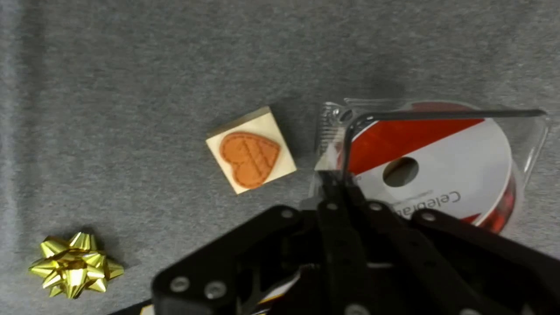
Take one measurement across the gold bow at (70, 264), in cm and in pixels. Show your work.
Physical span ≈ 6.1 cm
Opposite edges: (46, 238), (95, 291)
Span in the image = sqrt((95 - 46)^2 + (291 - 238)^2) = 72 px
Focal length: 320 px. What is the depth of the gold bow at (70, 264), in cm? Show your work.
Depth = focal length * physical span / span in the image = 320 * 6.1 / 72 = 27.1 cm
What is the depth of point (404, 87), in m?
0.24
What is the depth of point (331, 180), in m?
0.16
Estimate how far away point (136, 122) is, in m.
0.24
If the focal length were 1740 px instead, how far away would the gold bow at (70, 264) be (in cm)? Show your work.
Depth = focal length * physical span / span in the image = 1740 * 6.1 / 72 = 147.4 cm
